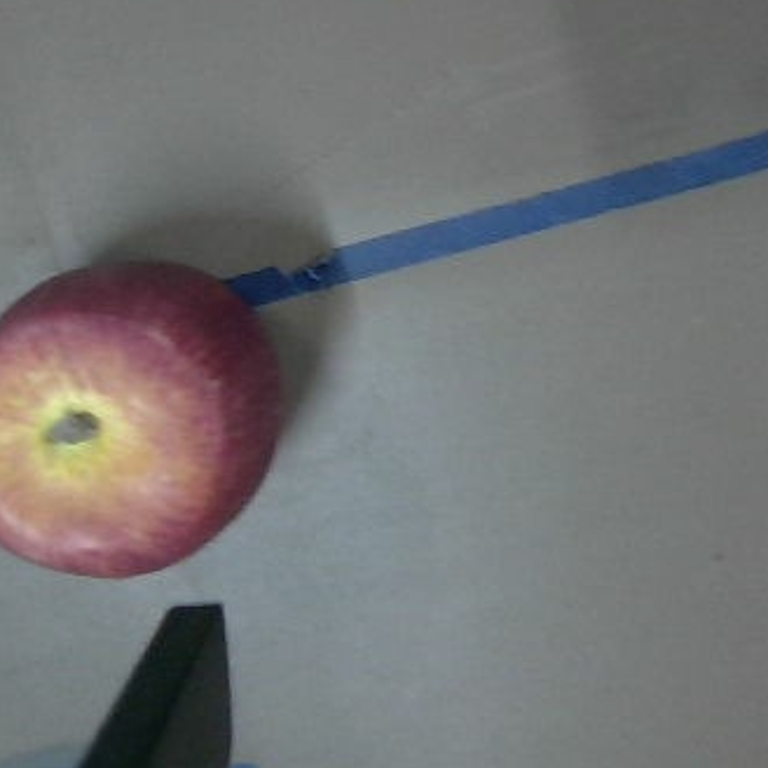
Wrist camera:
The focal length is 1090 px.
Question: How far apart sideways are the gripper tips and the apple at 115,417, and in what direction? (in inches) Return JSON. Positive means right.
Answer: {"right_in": -3.6}

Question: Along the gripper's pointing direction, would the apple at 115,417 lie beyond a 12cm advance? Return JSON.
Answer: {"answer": false}

